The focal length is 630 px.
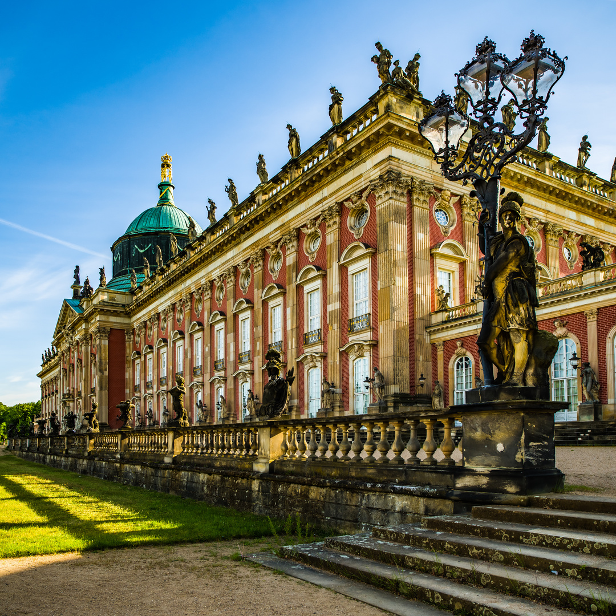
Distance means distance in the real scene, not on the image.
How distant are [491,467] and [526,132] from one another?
449cm

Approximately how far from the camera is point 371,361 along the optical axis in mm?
23844

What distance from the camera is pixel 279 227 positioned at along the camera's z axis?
30.7 m

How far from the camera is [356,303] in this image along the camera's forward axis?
83.0 ft

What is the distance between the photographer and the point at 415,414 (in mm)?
8047

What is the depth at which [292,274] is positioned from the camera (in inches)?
1152

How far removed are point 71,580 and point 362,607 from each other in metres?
3.31

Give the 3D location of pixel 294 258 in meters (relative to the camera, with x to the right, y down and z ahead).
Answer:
(-0.62, -2.30, 29.33)

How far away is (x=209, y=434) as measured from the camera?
15.0 m

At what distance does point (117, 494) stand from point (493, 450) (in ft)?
37.2

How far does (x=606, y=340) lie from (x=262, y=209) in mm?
17630

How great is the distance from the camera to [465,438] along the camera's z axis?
7.35 meters

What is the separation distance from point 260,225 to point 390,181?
418 inches

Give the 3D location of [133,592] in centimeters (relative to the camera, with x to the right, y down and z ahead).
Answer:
(-171, 278, 616)

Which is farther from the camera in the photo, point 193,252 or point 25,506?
point 193,252

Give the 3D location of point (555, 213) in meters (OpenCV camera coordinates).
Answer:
(11.76, -4.52, 29.97)

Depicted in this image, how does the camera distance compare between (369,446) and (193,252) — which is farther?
(193,252)

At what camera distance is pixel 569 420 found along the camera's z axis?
2075 centimetres

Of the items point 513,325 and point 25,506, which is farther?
point 25,506

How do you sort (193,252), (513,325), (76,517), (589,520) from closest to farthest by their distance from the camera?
(589,520), (513,325), (76,517), (193,252)

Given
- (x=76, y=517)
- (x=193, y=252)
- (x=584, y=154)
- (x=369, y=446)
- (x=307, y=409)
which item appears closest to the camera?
(x=369, y=446)

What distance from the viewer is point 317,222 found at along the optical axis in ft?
91.6

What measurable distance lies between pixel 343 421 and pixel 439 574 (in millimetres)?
4246
